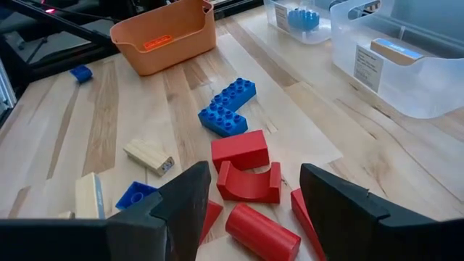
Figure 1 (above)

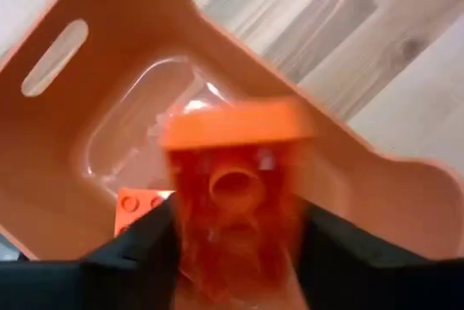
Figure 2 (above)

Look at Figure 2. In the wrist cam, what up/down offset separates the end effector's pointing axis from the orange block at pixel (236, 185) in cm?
Nudge it 2.4 cm up.
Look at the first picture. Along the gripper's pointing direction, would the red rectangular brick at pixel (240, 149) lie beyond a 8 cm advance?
yes
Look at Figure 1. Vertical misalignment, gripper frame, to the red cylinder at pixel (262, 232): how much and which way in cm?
About 8.6 cm down.
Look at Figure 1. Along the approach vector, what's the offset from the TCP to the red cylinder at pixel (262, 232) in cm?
5.4 cm or so.
